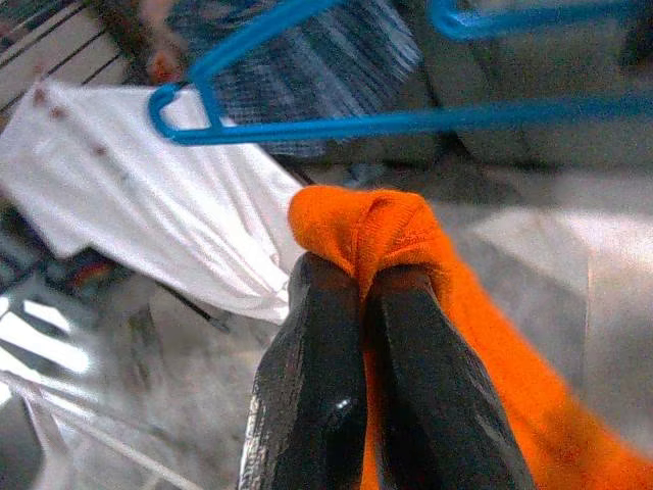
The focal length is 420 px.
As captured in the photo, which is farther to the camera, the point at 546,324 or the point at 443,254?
the point at 546,324

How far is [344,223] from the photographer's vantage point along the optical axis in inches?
3.16

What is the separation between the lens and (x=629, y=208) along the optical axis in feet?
2.846

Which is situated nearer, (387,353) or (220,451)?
(387,353)

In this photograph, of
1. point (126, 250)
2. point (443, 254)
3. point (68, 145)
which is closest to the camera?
point (443, 254)

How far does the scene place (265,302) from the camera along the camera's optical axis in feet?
2.716

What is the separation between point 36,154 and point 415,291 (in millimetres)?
745

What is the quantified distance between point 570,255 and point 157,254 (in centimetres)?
82.5

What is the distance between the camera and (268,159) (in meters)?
0.684

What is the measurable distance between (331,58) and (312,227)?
0.809 m

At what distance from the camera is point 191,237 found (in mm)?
691

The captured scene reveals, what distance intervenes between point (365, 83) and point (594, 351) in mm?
667

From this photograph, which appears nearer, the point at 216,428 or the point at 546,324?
the point at 546,324

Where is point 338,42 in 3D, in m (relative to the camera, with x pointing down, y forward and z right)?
(-0.391, 0.796, 0.019)

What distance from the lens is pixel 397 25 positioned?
774 millimetres

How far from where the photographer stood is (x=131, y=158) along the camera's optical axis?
617mm

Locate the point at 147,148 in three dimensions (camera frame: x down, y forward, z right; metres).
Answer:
(-0.144, 0.619, -0.272)

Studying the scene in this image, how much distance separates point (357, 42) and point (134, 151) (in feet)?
1.529

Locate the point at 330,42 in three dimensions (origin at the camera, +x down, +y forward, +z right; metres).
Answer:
(-0.390, 0.794, 0.003)

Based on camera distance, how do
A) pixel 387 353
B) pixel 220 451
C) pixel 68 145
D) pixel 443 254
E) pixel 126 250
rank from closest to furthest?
pixel 387 353
pixel 443 254
pixel 68 145
pixel 126 250
pixel 220 451

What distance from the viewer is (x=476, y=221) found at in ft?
3.350

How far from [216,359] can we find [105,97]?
2.494 feet

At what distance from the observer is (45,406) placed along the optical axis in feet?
2.429
